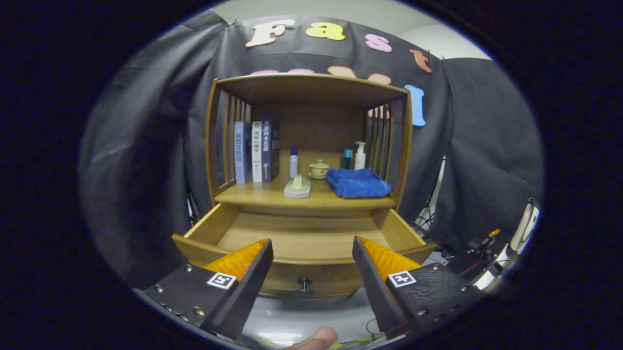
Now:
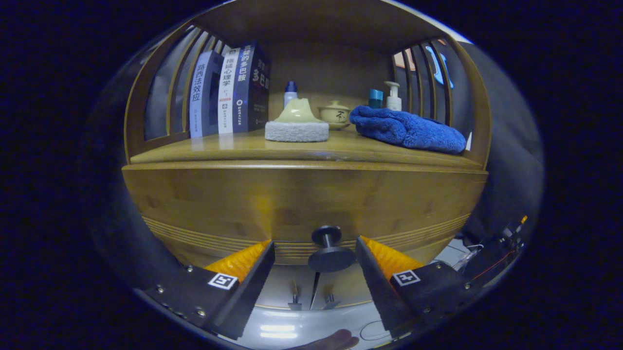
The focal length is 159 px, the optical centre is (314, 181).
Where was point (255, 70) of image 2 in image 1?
[273, 141]
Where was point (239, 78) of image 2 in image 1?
[264, 148]
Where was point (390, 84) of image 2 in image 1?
[358, 144]
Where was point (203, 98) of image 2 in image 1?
[243, 159]
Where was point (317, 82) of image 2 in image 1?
[311, 142]
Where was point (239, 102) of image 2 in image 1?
[265, 165]
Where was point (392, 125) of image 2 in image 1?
[338, 186]
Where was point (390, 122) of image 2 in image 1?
[337, 185]
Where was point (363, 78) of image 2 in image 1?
[343, 136]
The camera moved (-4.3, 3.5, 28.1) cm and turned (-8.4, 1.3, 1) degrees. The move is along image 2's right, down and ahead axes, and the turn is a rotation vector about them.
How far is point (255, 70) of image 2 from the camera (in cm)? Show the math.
In image 1: (273, 141)
Lens distortion: too large to triangulate
Estimated depth ≈ 24.4 cm
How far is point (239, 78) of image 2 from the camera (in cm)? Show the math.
In image 1: (264, 148)
Lens distortion: too large to triangulate
Estimated depth ≈ 22.5 cm
